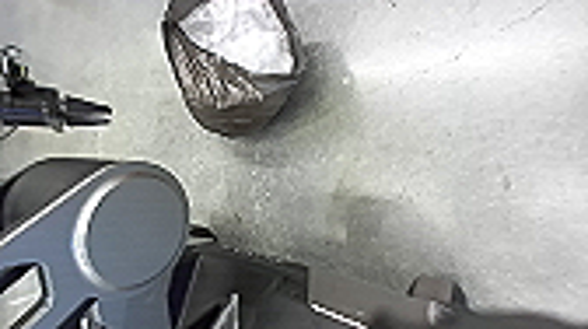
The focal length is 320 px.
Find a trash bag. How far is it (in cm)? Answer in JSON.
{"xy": [232, 47], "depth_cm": 63.6}
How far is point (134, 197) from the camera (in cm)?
31.3
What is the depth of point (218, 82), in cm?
60.2
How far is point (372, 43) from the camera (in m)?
0.673
